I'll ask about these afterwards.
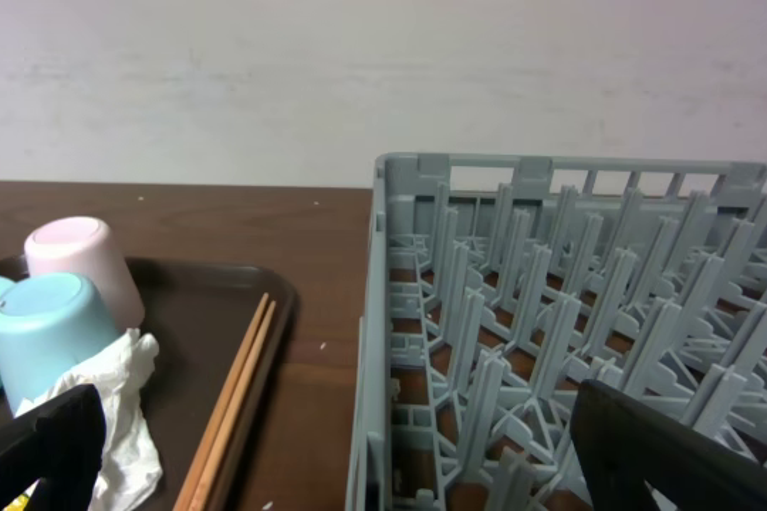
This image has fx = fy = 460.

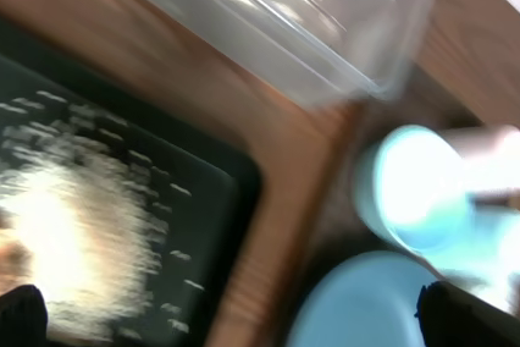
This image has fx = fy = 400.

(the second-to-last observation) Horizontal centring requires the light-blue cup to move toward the right.
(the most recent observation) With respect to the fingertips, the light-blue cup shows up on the right side of the frame.
